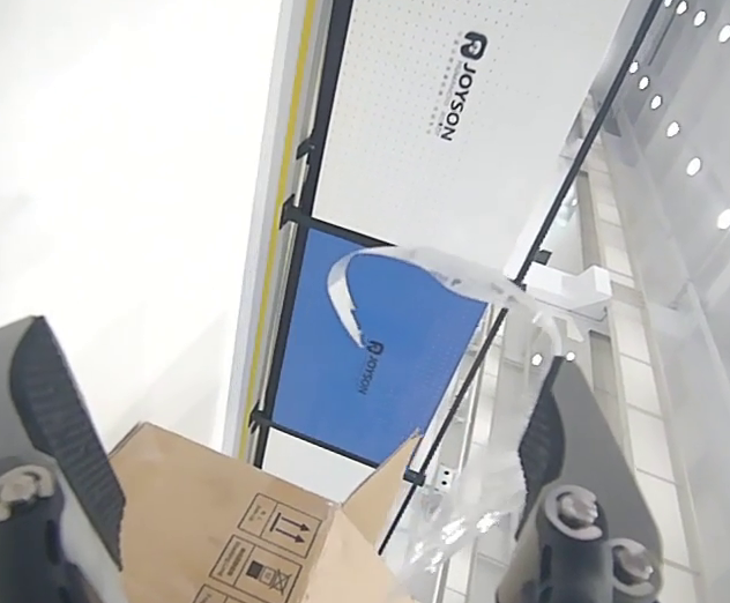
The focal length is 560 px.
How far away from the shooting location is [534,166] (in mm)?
2342

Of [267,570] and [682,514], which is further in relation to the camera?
[682,514]

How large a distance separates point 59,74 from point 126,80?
4.7 cm

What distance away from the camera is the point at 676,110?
779.7 centimetres

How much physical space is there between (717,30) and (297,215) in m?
7.28

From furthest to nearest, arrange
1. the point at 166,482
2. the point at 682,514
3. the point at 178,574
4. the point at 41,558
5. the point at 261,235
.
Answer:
the point at 682,514 > the point at 261,235 > the point at 166,482 > the point at 178,574 > the point at 41,558

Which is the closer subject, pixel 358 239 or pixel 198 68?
pixel 198 68

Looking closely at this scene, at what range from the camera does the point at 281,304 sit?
297.6cm

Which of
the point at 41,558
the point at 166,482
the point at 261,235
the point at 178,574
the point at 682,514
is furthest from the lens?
the point at 682,514

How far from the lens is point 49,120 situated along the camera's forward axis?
21.7cm

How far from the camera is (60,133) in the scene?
226 millimetres

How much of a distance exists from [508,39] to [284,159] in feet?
3.22

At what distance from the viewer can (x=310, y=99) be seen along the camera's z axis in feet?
8.06

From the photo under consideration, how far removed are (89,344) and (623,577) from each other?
292 mm

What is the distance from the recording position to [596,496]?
93 millimetres

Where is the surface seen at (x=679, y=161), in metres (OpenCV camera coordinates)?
(4.076, -1.816, 7.659)

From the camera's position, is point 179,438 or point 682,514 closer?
point 179,438

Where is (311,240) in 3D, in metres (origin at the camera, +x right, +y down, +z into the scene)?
(-0.262, -0.298, 2.750)

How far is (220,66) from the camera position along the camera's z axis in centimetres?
34.5

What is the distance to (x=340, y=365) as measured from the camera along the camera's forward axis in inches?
122.00

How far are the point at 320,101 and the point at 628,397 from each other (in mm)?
5716

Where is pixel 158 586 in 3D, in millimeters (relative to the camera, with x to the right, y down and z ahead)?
(-110, 153, 274)

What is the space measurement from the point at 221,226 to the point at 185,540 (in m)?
0.24
